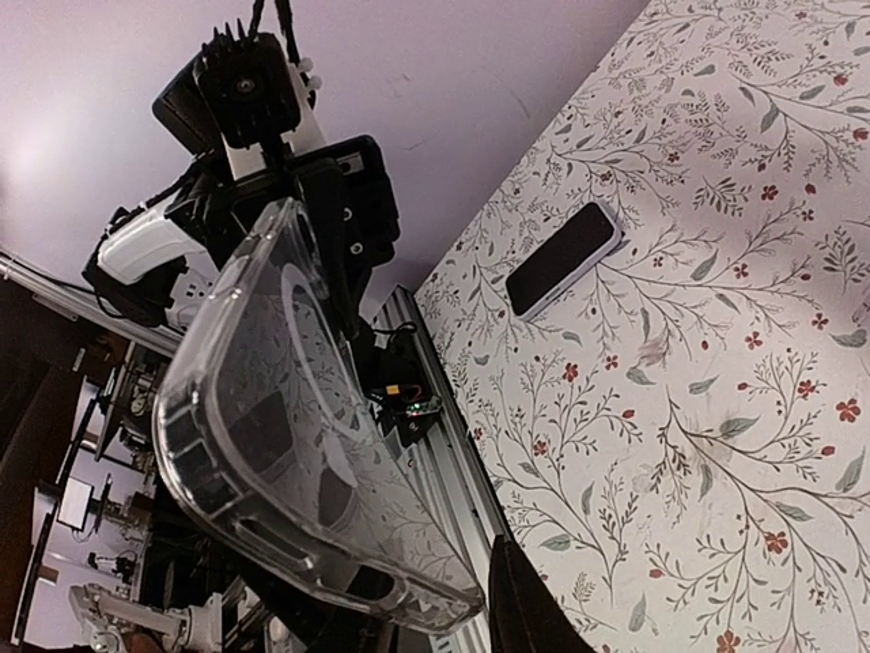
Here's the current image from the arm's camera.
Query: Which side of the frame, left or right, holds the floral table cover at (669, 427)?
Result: right
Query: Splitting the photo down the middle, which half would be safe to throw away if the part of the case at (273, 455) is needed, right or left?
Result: right
